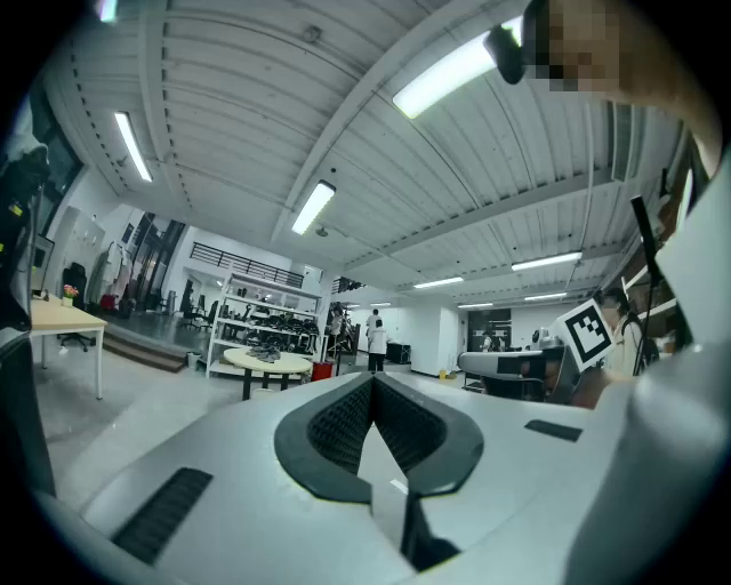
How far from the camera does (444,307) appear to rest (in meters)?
5.548

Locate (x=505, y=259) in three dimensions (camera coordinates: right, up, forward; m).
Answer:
(2.722, 0.597, 2.846)

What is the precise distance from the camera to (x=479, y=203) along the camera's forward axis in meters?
1.780

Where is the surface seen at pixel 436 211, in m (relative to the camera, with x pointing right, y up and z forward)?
(0.939, 1.059, 2.122)

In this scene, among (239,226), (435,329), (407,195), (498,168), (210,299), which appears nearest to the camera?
(498,168)

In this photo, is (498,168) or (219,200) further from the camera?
(219,200)

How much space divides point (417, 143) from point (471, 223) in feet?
3.995

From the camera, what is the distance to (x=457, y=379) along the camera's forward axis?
4578mm

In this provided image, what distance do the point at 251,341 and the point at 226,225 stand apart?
7.789 feet

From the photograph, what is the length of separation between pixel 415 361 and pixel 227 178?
6.656 m

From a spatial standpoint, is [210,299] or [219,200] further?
[210,299]

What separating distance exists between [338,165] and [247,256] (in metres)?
7.742

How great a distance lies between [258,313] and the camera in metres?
2.788

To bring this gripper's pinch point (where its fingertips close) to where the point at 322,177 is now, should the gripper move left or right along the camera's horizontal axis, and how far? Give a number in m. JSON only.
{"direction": "left", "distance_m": 0.542}

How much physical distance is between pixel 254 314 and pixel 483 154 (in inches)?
153.47

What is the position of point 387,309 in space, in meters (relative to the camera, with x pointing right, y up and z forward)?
(0.859, -0.799, 7.177)

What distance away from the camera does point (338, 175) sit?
5.815ft

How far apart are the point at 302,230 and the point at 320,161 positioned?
103.2 cm

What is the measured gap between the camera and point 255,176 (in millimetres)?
1762

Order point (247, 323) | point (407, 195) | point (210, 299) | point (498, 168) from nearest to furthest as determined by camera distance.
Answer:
point (498, 168)
point (407, 195)
point (247, 323)
point (210, 299)

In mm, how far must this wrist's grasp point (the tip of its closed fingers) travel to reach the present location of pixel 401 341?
6585

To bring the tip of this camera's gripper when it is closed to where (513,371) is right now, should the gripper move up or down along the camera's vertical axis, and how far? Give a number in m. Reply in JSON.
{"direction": "down", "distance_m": 0.037}

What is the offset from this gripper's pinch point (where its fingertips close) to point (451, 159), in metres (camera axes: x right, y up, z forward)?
(0.811, 1.326, 1.229)

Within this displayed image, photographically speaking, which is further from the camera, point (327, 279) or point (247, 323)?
point (327, 279)

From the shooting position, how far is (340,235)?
310.0cm

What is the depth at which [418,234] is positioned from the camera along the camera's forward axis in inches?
104.26

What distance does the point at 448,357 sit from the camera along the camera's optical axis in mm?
5421
